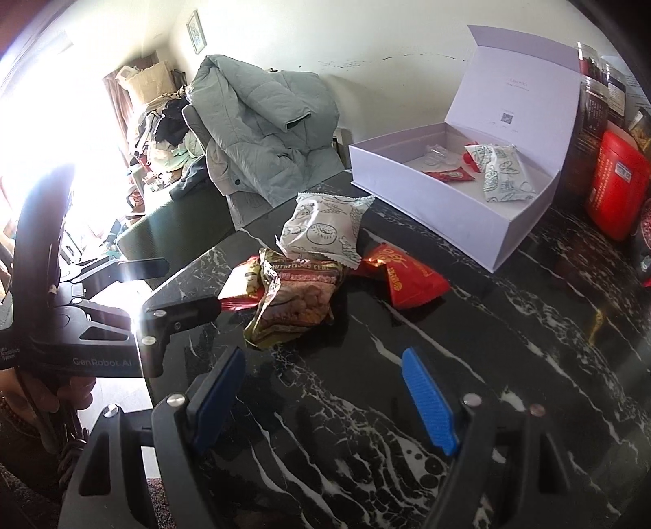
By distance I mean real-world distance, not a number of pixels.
[INFO] distance pixel <211, 286> to pixel <406, 394>: 21.4cm
[INFO] more distant: pixel <275, 97> or pixel <524, 179>: pixel <275, 97>
[INFO] depth to pixel <211, 286>: 25.0cm
[INFO] estimated depth of pixel <392, 291>: 17.9cm
